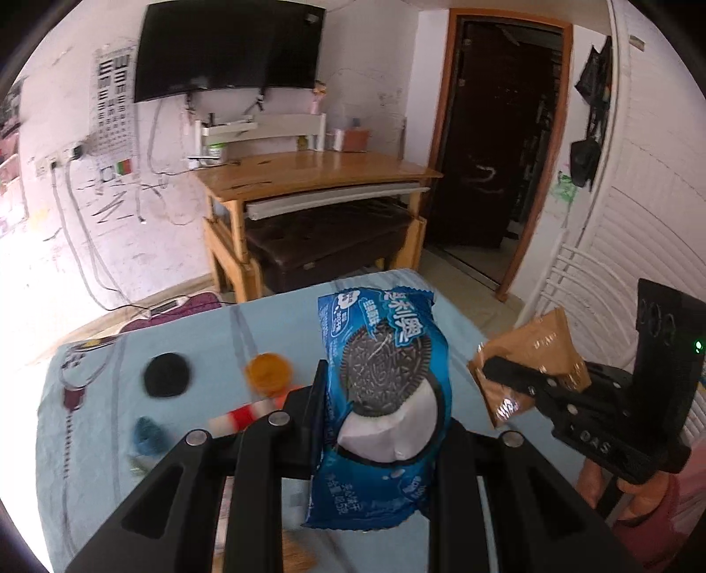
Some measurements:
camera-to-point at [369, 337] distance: 0.08 m
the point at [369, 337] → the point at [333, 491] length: 0.05 m
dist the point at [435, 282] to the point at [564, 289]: 1.25 m
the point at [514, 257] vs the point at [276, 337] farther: the point at [514, 257]
